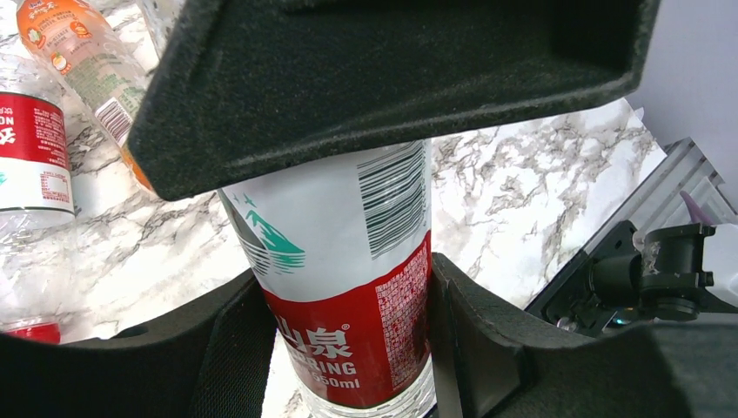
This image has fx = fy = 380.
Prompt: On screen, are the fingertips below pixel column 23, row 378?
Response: no

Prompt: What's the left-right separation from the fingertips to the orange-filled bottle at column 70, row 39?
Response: 0.232 meters to the left

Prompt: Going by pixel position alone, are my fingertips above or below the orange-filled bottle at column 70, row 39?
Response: below

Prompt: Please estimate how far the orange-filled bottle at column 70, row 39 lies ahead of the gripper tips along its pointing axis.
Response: 0.218 meters

